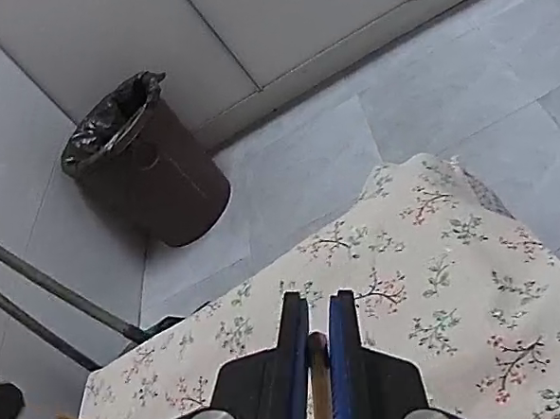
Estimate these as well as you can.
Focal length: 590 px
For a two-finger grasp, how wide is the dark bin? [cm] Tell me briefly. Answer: Around 23.2 centimeters across.
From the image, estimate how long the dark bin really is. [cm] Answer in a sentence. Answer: It comes to about 36.4 centimeters.
